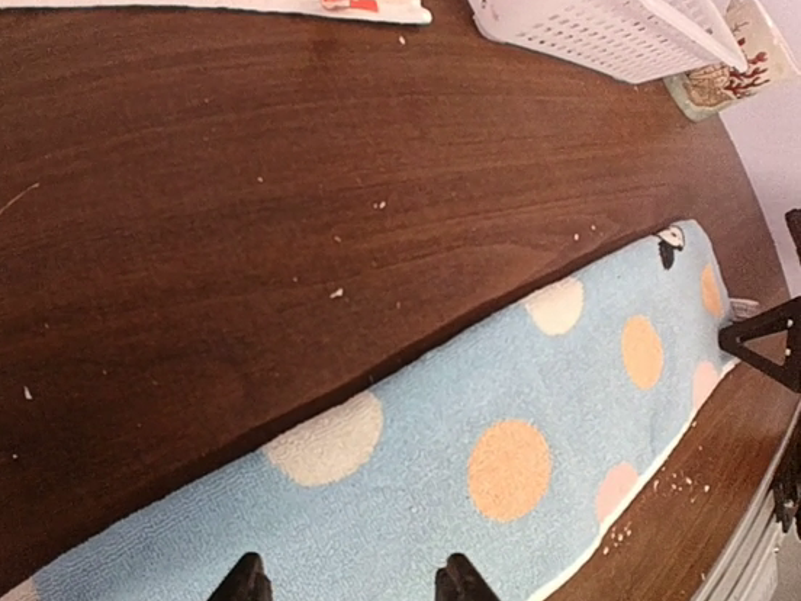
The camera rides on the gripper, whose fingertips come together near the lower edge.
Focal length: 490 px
[INFO] fingertip aim correction toward the white perforated basket near (637, 22): right 175 millimetres / up 163 millimetres
[INFO] gripper tip distance to the blue towel near (502, 450): 124 millimetres
[INFO] measured depth of the white perforated basket near (637, 22): 226 millimetres
